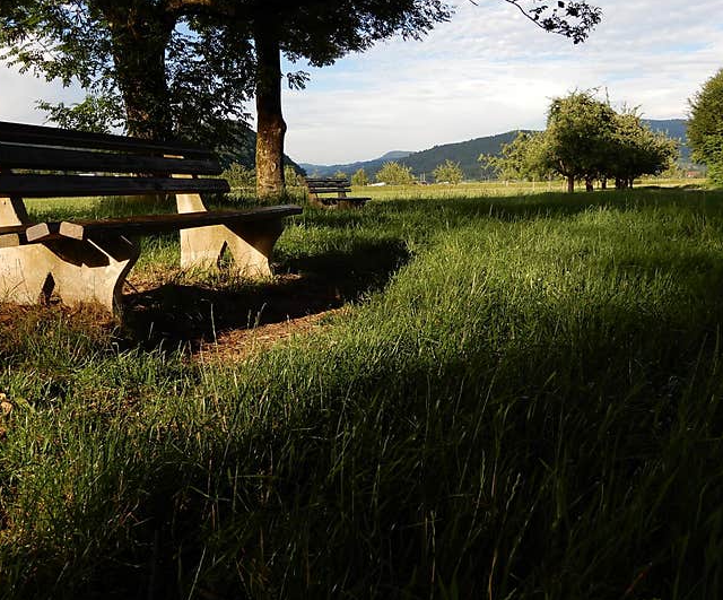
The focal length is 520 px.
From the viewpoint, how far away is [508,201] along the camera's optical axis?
36.0ft

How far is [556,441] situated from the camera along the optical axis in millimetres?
1702

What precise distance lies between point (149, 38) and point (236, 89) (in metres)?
1.74

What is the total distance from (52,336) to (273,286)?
1.96 meters

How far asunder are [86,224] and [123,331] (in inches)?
23.3

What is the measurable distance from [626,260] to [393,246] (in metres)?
2.27

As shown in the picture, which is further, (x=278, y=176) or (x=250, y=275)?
(x=278, y=176)

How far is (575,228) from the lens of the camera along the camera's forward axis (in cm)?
595

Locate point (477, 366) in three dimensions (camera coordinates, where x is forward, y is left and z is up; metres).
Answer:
(2.08, -0.46, -0.26)

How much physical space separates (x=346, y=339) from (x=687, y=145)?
56.4 metres

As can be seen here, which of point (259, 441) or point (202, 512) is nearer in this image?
point (202, 512)

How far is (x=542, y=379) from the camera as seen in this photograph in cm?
201

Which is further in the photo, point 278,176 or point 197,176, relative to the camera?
point 278,176

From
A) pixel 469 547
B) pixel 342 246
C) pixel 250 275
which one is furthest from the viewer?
pixel 342 246

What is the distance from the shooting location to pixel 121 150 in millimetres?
3988

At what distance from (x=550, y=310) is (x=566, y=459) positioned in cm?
159

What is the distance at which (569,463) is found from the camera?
1523 mm

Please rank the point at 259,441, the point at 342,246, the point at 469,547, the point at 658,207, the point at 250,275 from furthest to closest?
the point at 658,207
the point at 342,246
the point at 250,275
the point at 259,441
the point at 469,547

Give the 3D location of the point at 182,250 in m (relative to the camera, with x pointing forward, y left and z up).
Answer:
(4.40, 1.54, 0.43)

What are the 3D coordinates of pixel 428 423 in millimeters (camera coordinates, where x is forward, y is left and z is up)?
(1606, -204, -374)

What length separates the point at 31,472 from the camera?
4.62ft

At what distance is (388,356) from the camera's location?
7.12ft

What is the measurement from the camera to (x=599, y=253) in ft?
14.7
